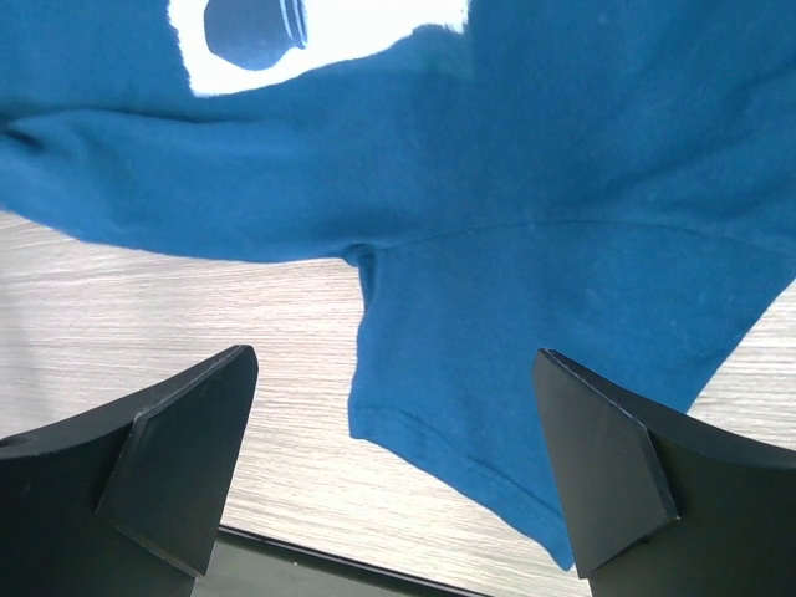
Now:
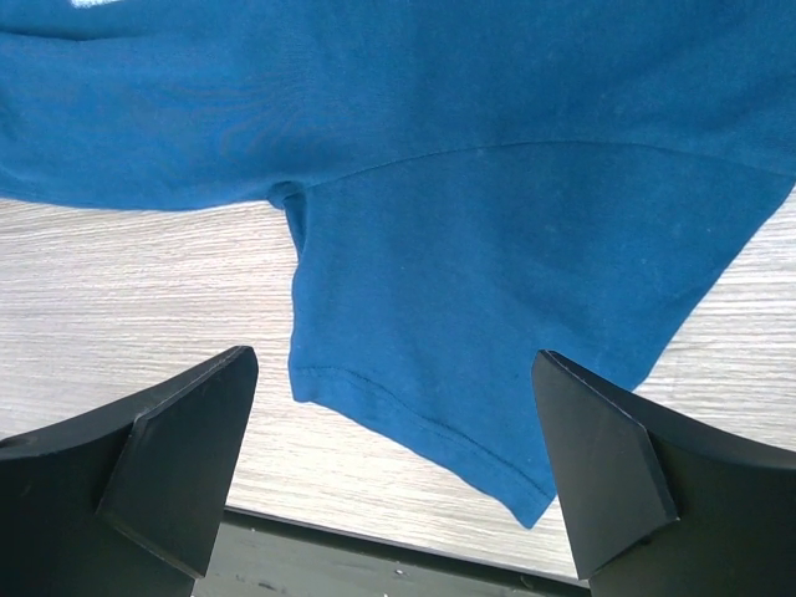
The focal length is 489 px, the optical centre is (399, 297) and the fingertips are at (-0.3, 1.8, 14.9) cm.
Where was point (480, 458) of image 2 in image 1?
[521, 499]
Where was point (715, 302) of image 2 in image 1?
[739, 363]
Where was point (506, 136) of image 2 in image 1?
[554, 214]
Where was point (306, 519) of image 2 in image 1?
[349, 554]
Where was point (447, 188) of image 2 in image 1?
[501, 255]
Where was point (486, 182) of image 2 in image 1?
[536, 251]
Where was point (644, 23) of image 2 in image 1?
[671, 130]
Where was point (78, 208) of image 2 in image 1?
[171, 256]
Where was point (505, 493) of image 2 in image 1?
[544, 534]
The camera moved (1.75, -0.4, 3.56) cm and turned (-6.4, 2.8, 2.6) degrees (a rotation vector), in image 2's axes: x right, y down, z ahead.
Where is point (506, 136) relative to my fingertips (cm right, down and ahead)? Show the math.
Same point in image 1: (554, 214)
Lens distortion: small
Corrected for the turn = (554, 214) rotated by (6.4, -2.8, -2.6) degrees = (527, 152)
Parallax in x = 527 − 506 = 21 px
Pixels from centre = 527 − 399 = 128 px
Depth = (focal length × move right − pixels from centre × move ahead) / parallax = (489 × 1.75 − 128 × 3.56) / 21 = (855.75 − 455.68) / 21 = 400.07 / 21 = 19.1 cm
Right of the camera = (x − centre x) × depth / focal length = (506 − 399) × 19.1 / 489 = 4.2 cm
Down from the camera = (y − centre y) × depth / focal length = (136 − 297) × 19.1 / 489 = -6.3 cm
Offset = (right, down, depth) − fingertips = (4.2, -6.3, 19.1) − (-0.3, 1.8, 14.9) = (4.5, -8.1, 4.2) cm
Between the fingers? no
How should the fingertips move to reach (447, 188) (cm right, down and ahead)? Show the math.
Same point in image 1: (501, 255)
Lens distortion: small
Corrected for the turn = (501, 255) rotated by (6.4, -2.8, -2.6) degrees = (474, 196)
Parallax in x = 474 − 447 = 27 px
Pixels from centre = 474 − 399 = 75 px
Depth = (focal length × move right − pixels from centre × move ahead) / parallax = (489 × 1.75 − 75 × 3.56) / 27 = (855.75 − 267) / 27 = 588.75 / 27 = 21.8 cm
Right of the camera = (x − centre x) × depth / focal length = (447 − 399) × 21.8 / 489 = 2.1 cm
Down from the camera = (y − centre y) × depth / focal length = (188 − 297) × 21.8 / 489 = -4.9 cm
Offset = (right, down, depth) − fingertips = (2.1, -4.9, 21.8) − (-0.3, 1.8, 14.9) = (2.4, -6.7, 6.9) cm
Between the fingers? no
